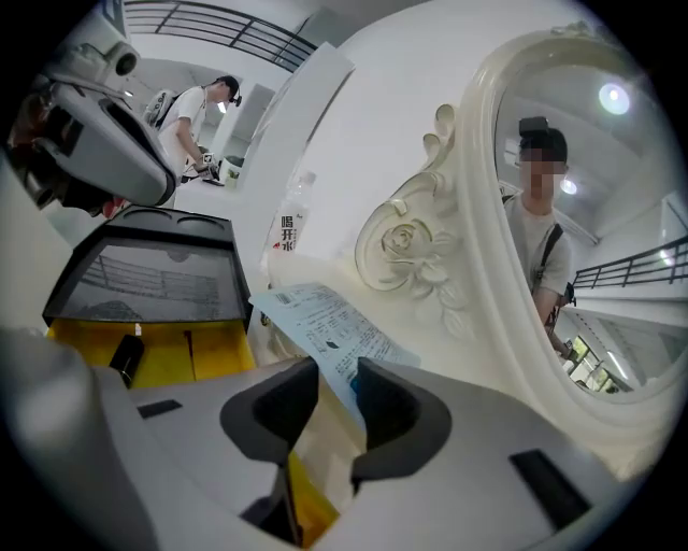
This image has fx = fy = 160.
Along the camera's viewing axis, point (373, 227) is 0.24 metres out.
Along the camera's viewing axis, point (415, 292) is 0.19 metres out.
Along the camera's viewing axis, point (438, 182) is 0.17 metres out.
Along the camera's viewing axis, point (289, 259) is 0.24 metres out.
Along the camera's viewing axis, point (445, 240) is 0.17 metres out.
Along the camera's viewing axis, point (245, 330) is 0.14 metres out.
